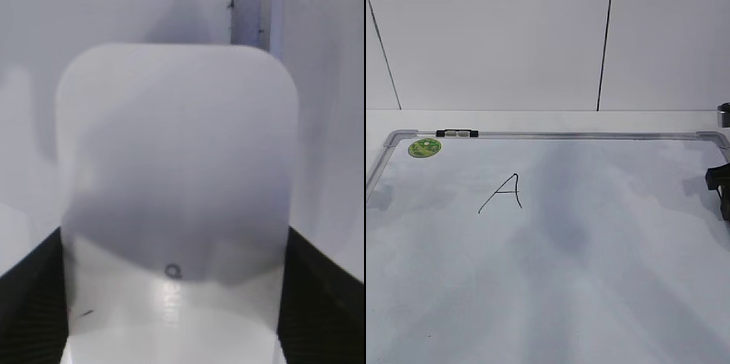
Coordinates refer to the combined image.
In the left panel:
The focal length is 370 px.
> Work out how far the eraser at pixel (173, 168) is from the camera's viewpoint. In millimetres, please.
Looks like 99 mm.
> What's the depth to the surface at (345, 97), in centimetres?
About 15.6 cm.
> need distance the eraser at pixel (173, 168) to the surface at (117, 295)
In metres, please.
It's about 0.041 m.
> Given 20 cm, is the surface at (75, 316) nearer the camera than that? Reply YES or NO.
YES
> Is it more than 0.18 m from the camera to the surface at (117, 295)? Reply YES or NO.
NO
